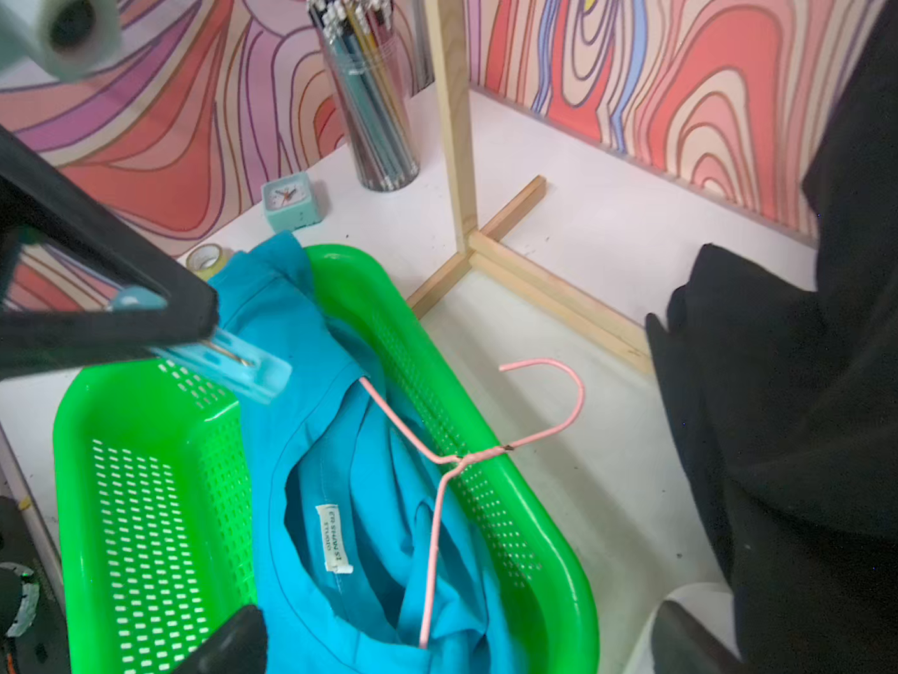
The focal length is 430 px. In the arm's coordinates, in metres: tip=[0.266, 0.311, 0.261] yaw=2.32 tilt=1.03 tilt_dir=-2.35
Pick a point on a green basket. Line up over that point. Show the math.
Green basket: pixel (153, 474)
Where the gripper would land: (487, 654)
Gap right in the picture ≈ -0.275 m
Gap up in the picture ≈ 0.119 m
Picture right, in the arm's axes = (cos(yaw), sin(yaw)) = (cos(2.32), sin(2.32)) = (-0.681, 0.732)
Picture up, in the arm's axes = (-sin(yaw), cos(yaw)) = (-0.732, -0.681)
Move = gap right · picture right + gap up · picture up = -0.275 · (-0.681, 0.732) + 0.119 · (-0.732, -0.681) = (0.100, -0.282) m
New position = tip + move = (0.266, 0.311) + (0.100, -0.282) = (0.366, 0.029) m
Distance to move = √(0.100² + (-0.282)²) = 0.299 m
Lined up before moving (within 0.02 m)? 0.299 ≥ 0.02, so no
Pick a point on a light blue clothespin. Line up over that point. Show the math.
Light blue clothespin: pixel (225, 359)
Where the gripper would land: (487, 654)
Gap right in the picture ≈ -0.085 m
Gap up in the picture ≈ 0.074 m
Picture right, in the arm's axes = (cos(yaw), sin(yaw)) = (cos(2.32), sin(2.32)) = (-0.681, 0.732)
Picture up, in the arm's axes = (-sin(yaw), cos(yaw)) = (-0.732, -0.681)
Move = gap right · picture right + gap up · picture up = -0.085 · (-0.681, 0.732) + 0.074 · (-0.732, -0.681) = (0.004, -0.113) m
New position = tip + move = (0.266, 0.311) + (0.004, -0.113) = (0.270, 0.198) m
Distance to move = √(0.004² + (-0.113)²) = 0.113 m
Lined up before moving (within 0.02 m)? 0.113 ≥ 0.02, so no
